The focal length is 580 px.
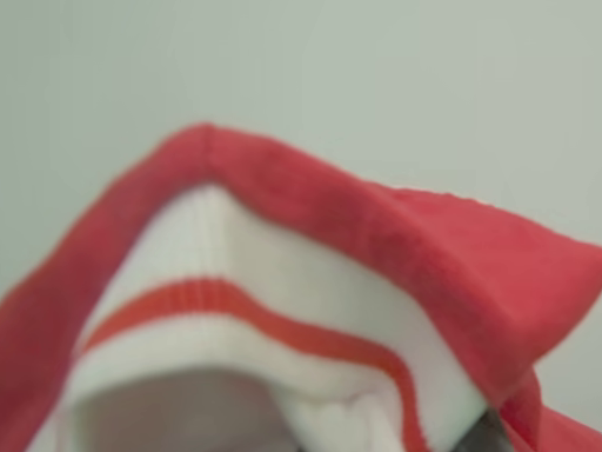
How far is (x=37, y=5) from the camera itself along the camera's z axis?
73.4 cm

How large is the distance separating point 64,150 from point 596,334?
638 mm

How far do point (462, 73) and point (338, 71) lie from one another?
12.9 cm

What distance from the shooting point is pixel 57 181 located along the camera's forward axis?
2.466 feet

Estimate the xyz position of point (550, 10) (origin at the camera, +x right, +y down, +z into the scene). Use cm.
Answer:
(23.7, -20.9, 54.3)

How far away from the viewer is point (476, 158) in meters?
0.58

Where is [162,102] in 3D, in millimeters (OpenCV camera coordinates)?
(-149, -133, 695)

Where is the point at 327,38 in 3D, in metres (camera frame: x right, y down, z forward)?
(0.028, -0.191, 0.624)

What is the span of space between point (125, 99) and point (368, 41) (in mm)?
284

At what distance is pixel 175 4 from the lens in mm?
678

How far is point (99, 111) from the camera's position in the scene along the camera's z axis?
723mm

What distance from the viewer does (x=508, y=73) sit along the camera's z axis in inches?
22.17

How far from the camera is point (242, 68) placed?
2.163ft

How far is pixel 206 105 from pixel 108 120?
121 millimetres

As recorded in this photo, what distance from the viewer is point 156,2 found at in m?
0.69

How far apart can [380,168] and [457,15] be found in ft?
0.55

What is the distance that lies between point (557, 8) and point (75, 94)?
0.53 m

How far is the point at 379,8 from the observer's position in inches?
23.72
